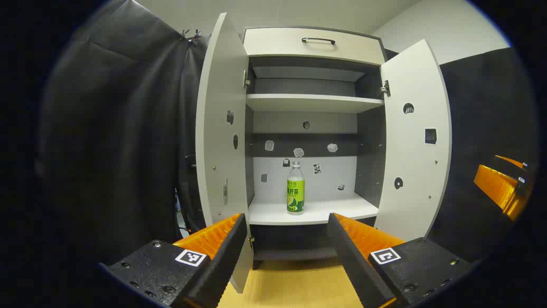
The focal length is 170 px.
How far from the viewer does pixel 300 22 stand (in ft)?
4.547

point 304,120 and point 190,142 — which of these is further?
point 190,142

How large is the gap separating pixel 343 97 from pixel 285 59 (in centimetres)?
24.3

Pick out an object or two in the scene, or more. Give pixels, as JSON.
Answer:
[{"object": "wooden worktop", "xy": [287, 287]}]

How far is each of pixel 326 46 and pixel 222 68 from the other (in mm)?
390

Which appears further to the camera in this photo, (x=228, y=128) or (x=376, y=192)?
(x=376, y=192)

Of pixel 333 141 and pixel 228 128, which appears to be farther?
pixel 333 141

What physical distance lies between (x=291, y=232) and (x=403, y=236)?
1.573 ft

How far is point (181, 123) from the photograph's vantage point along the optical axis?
787mm

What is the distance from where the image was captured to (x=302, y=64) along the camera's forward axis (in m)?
0.518

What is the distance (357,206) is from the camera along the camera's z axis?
22.11 inches

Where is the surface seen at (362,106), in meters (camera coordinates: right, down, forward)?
(0.334, -0.197, 0.545)

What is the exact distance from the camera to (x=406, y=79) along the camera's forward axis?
309mm

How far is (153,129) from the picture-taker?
0.610 metres

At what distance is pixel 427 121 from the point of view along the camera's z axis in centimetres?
26.3

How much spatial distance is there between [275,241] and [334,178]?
41.3 centimetres

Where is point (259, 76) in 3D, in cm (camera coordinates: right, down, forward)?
(-6.9, -39.0, 68.3)

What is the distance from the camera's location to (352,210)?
544mm
